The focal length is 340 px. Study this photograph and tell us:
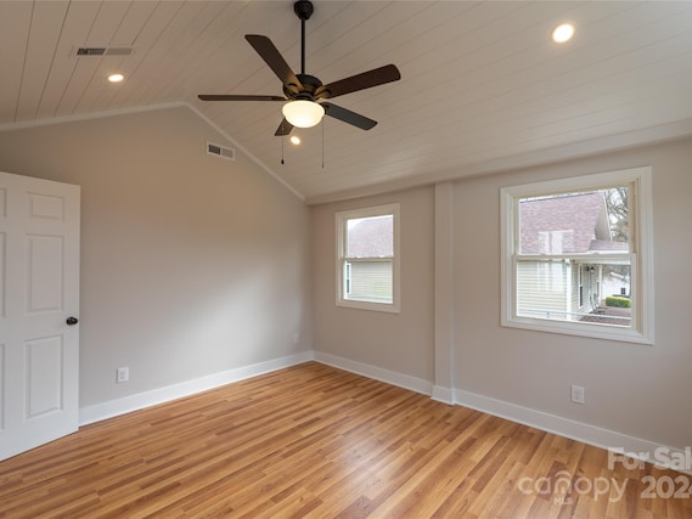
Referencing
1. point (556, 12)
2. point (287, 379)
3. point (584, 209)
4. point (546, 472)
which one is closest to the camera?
point (556, 12)

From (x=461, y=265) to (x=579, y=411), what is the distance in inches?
63.3

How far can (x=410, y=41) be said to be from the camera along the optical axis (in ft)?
7.44

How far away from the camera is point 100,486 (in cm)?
221

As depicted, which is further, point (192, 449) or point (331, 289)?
point (331, 289)

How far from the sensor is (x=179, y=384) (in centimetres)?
370

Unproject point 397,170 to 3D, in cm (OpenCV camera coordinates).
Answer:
(58, -101, 384)

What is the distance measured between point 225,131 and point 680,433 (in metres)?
5.03

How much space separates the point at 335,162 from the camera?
3.95 metres

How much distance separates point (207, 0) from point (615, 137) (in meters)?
3.04

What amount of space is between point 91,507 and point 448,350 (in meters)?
3.14

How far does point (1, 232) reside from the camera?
2.49 meters

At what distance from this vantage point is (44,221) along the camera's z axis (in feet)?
8.87

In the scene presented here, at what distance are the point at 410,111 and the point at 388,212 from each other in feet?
5.11

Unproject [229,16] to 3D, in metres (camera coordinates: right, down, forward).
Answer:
(-0.75, -1.56, 2.17)

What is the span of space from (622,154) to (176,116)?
4208mm

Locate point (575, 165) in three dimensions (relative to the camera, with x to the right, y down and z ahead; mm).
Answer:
(1979, -806, 2927)

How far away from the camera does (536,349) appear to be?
3133 mm

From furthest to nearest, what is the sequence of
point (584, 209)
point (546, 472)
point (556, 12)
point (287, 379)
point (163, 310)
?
point (287, 379), point (163, 310), point (584, 209), point (546, 472), point (556, 12)

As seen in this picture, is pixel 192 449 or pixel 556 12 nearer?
pixel 556 12

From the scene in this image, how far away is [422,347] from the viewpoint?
3940mm

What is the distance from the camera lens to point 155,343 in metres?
3.53

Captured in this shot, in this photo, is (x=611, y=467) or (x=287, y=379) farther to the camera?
(x=287, y=379)
